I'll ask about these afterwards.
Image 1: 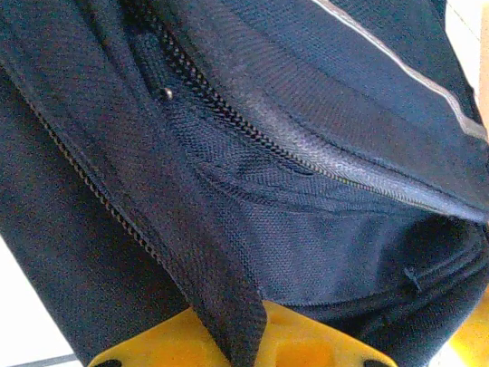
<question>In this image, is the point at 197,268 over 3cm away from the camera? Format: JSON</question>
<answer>{"answer": true}</answer>
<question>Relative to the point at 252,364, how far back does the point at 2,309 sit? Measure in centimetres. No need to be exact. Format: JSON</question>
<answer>{"answer_cm": 9}</answer>
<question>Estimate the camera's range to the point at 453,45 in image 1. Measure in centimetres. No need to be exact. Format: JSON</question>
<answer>{"answer_cm": 56}</answer>
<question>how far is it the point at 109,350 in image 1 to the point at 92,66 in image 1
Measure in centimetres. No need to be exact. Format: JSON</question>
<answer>{"answer_cm": 6}</answer>
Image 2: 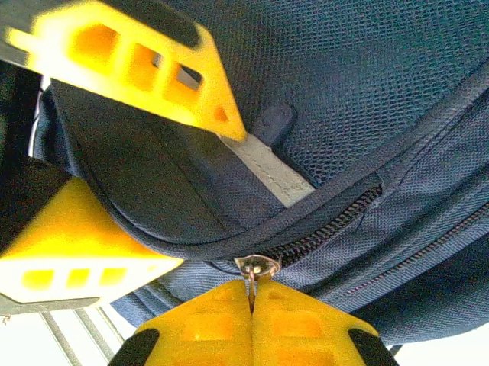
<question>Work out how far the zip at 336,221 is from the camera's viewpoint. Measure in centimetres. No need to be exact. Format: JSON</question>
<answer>{"answer_cm": 9}</answer>
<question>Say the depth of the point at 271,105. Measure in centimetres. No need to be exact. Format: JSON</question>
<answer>{"answer_cm": 10}</answer>
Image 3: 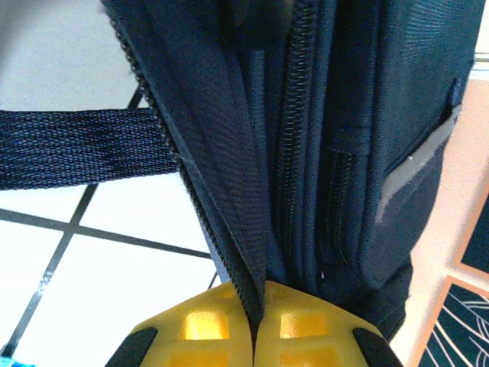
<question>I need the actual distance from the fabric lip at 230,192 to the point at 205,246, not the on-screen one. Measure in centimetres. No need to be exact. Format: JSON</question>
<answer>{"answer_cm": 11}</answer>
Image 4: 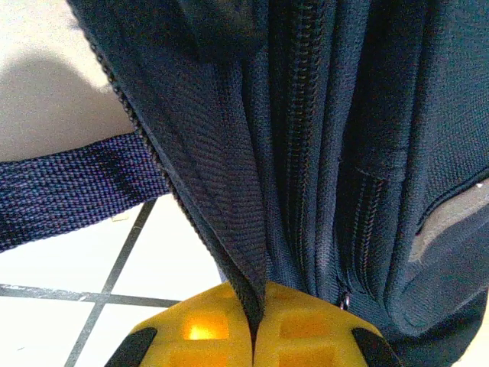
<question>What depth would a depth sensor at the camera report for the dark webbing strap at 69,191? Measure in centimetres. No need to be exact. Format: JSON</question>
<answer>{"answer_cm": 9}</answer>
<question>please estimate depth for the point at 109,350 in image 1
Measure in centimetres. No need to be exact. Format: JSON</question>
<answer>{"answer_cm": 7}</answer>
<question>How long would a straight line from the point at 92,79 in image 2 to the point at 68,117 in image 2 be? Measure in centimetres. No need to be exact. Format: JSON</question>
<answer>{"answer_cm": 6}</answer>
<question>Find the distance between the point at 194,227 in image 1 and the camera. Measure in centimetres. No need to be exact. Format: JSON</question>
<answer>{"answer_cm": 8}</answer>
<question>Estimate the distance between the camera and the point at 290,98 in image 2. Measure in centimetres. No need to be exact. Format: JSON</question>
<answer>{"answer_cm": 10}</answer>
